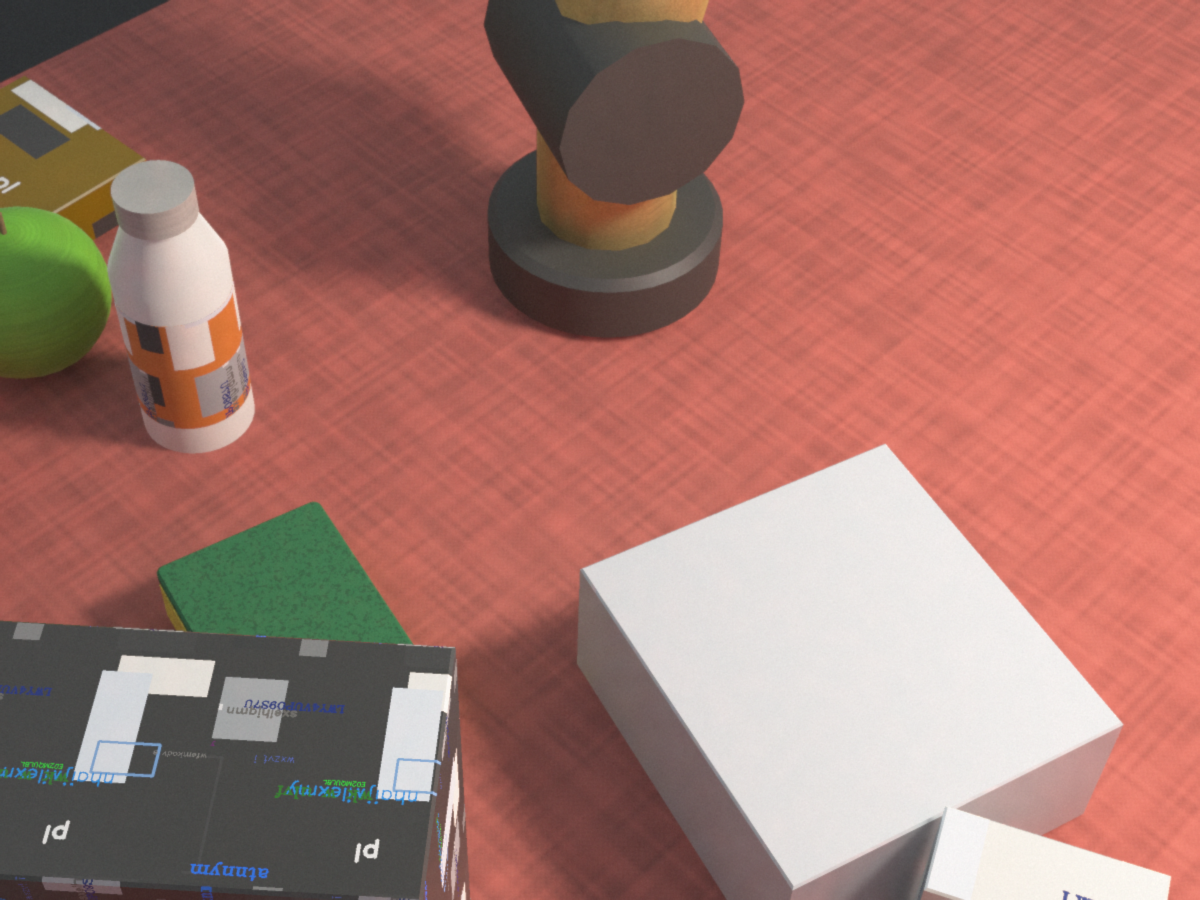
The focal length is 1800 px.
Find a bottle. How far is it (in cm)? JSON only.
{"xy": [178, 312], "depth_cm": 67.8}
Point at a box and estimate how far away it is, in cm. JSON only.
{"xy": [58, 159], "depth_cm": 81.5}
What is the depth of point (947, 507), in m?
0.73
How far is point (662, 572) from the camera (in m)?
0.63
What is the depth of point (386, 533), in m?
0.71
